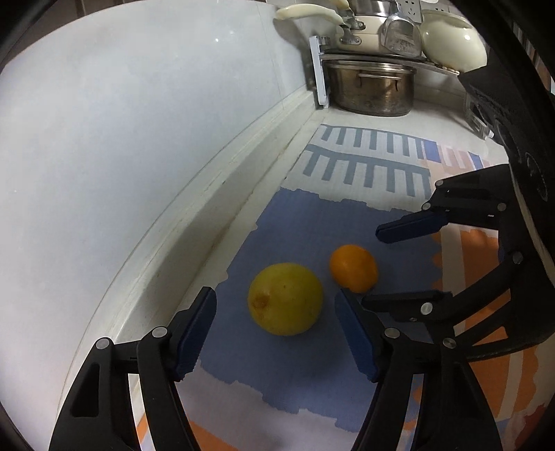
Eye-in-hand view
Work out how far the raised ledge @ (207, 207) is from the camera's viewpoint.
About 18.9cm

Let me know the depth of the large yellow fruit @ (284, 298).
About 11.2cm

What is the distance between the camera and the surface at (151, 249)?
About 15.1cm

